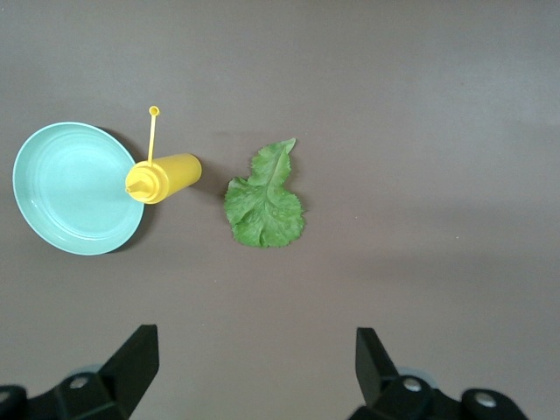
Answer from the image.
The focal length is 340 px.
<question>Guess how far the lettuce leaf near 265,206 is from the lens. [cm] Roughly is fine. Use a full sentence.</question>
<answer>Measured from the camera, the lettuce leaf near 265,206 is 50 cm away.</answer>
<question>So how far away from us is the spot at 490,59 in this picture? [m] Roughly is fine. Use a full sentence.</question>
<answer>In this image, the depth of the spot at 490,59 is roughly 0.45 m.</answer>
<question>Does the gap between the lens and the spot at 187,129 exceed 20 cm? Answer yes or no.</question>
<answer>yes</answer>
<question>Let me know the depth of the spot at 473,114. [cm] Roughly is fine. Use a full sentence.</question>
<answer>Relative to the camera, the spot at 473,114 sits at a depth of 47 cm.</answer>
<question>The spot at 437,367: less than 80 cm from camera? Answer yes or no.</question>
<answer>yes</answer>
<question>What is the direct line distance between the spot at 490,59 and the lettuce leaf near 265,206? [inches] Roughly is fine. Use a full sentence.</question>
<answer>The spot at 490,59 and the lettuce leaf near 265,206 are 14 in apart.</answer>
